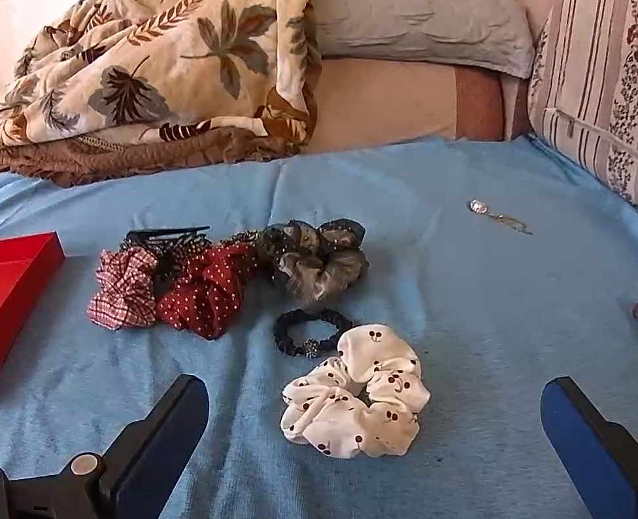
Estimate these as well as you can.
Find how much deeper pixel column 151, row 327 is than the white cherry-print scrunchie near column 357, row 402 in this image.

11.6 cm

Next: pixel column 86, row 193 or pixel column 633, row 25, which is closer to the camera?

pixel column 633, row 25

Range to pixel column 129, row 76?

53.4 cm

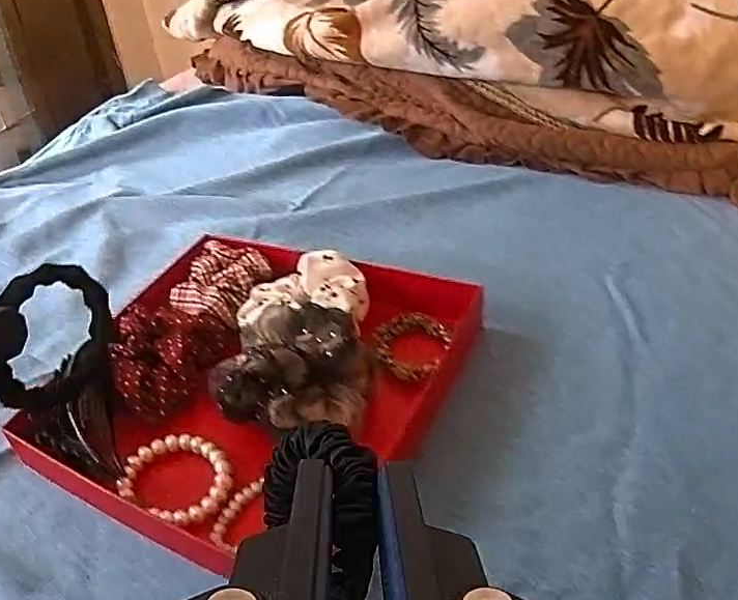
Find how much deeper pixel column 187, row 59 is than pixel column 389, row 478 in this image.

118.5 cm

Next: pixel column 369, row 490 or pixel column 680, row 133, which is closer to the camera?

pixel column 369, row 490

Range to pixel column 0, row 364?

19.8 cm

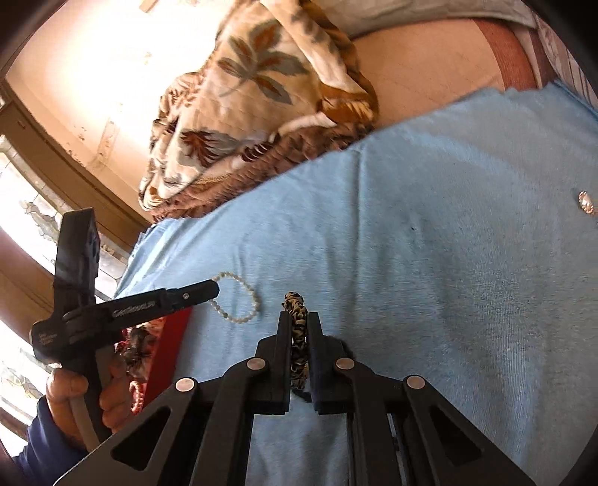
Find how much deeper pixel column 129, row 241 is than pixel column 444, row 270 in this image.

94.3 cm

Next: pixel column 299, row 335 or pixel column 393, row 115, which is closer to the camera?

pixel column 299, row 335

Range to pixel column 268, row 399?

6.5 cm

